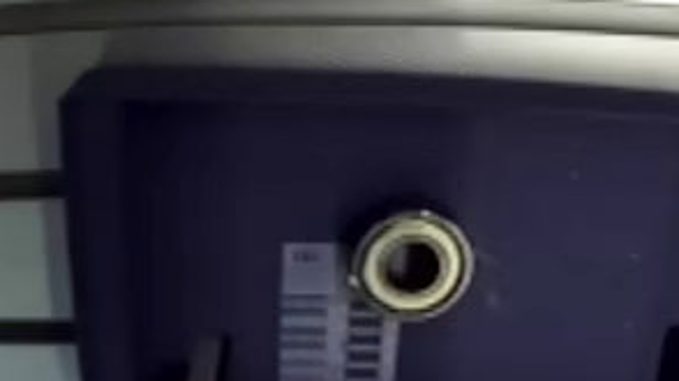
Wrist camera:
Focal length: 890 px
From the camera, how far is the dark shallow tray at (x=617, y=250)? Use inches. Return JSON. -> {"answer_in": 10.4}
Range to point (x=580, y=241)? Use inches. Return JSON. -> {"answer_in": 10.3}
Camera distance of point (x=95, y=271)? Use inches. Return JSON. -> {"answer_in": 9.0}
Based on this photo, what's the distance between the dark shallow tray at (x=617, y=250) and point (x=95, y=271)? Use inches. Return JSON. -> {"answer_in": 6.1}
